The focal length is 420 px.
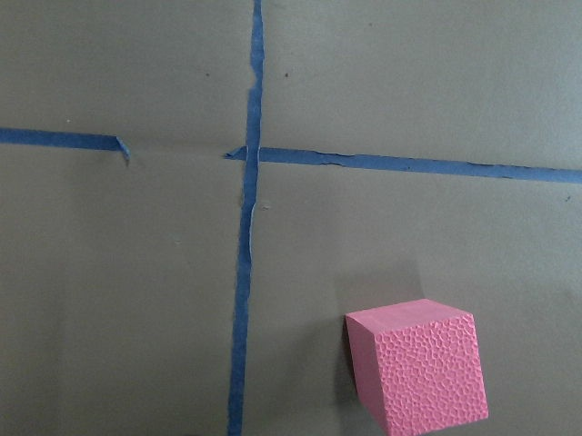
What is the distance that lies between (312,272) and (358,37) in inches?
6.82

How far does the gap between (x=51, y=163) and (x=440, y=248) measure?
0.275 m

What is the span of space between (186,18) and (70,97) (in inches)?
3.75

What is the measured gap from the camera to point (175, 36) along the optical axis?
0.290 metres

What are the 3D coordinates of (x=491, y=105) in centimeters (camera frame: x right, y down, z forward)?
(15.0, -8.4, 31.7)

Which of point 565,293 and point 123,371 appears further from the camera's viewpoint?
point 565,293

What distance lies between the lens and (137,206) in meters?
0.282

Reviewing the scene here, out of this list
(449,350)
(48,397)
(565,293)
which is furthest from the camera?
(565,293)

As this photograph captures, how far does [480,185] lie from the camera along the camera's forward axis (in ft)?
1.028

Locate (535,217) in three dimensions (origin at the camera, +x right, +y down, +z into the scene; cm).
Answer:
(18.4, 0.1, 31.8)

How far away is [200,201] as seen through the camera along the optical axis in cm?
28.7

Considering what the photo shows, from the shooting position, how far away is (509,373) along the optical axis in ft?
1.017

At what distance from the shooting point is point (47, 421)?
0.882 feet

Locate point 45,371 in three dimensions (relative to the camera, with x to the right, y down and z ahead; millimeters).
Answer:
(-159, 100, 270)

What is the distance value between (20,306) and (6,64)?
159mm

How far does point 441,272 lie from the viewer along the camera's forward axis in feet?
1.006

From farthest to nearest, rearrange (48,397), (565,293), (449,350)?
(565,293)
(48,397)
(449,350)

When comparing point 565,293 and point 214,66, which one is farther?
point 565,293

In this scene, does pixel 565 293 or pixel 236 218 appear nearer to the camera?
pixel 236 218

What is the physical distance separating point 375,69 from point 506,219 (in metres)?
0.148

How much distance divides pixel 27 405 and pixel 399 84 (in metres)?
0.333

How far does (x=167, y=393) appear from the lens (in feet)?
0.915

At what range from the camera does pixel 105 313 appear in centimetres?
27.6
